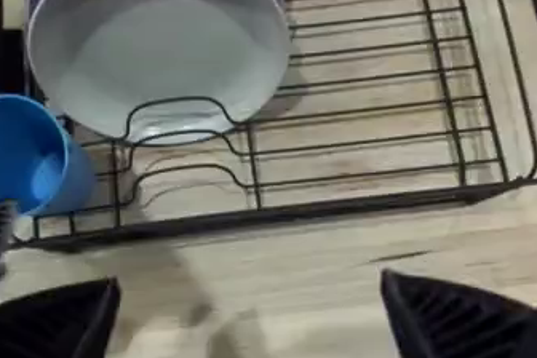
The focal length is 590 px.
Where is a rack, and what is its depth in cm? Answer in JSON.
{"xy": [392, 128], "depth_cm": 47.7}
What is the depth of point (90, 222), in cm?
46.5
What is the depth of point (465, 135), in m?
0.473
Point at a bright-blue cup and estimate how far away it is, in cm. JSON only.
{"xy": [34, 168], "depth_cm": 44.0}
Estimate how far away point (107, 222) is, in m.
0.465
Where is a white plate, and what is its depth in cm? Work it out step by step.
Location: (159, 27)
Opposite edges: (27, 49), (290, 49)
Apparent span = 290 − 27 = 263 px
Actual span ≈ 17.5 cm
Depth = focal length × actual span ÷ apparent span = 590 × 17.5 ÷ 263 = 39.3 cm
